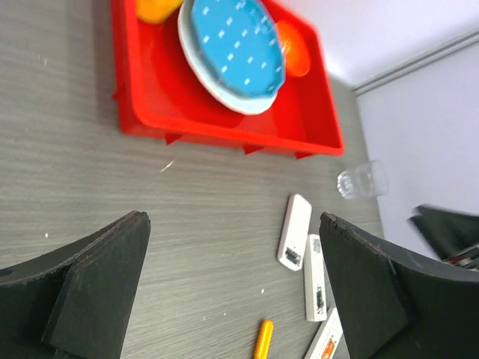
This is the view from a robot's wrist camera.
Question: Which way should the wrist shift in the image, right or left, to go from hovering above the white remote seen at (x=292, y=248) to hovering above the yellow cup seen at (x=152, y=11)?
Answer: left

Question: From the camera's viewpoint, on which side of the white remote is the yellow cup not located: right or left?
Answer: right

